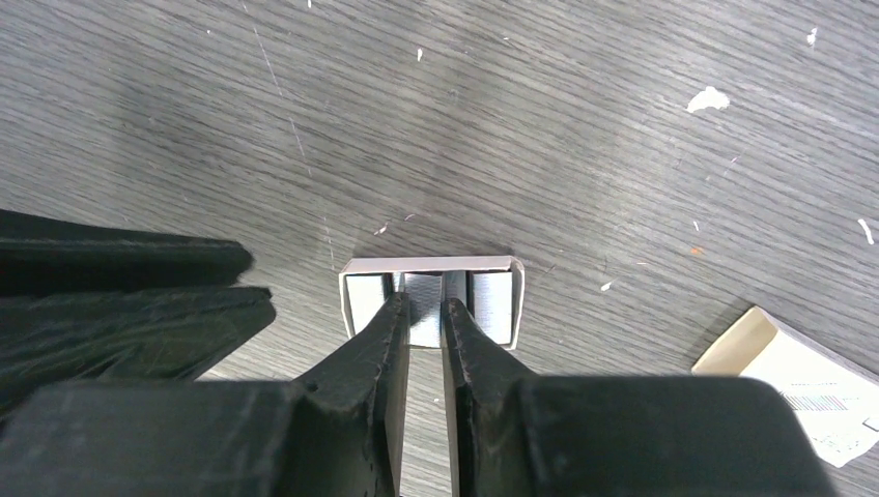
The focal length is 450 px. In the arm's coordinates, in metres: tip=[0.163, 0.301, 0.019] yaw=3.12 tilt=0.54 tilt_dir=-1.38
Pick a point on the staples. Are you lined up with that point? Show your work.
Staples: pixel (422, 289)
Spot straight below the gripper: (425, 308)
Error right in the image ≈ 0.000 m
Error up in the image ≈ 0.008 m
Image right, in the arm's axes = (cos(yaw), sin(yaw)) = (cos(3.12), sin(3.12)) = (-1.000, 0.022)
Image up, in the arm's axes = (-sin(yaw), cos(yaw)) = (-0.022, -1.000)
Move = error right · image right + error up · image up = 0.000 · (-1.000, 0.022) + 0.008 · (-0.022, -1.000) = (0.000, -0.008) m
Target = tip + move = (0.163, 0.301) + (0.000, -0.008) = (0.163, 0.293) m
Distance to move = √(0.000² + (-0.008)²) = 0.008 m
Lined up (within 0.02 m)? 0.008 < 0.02, so yes
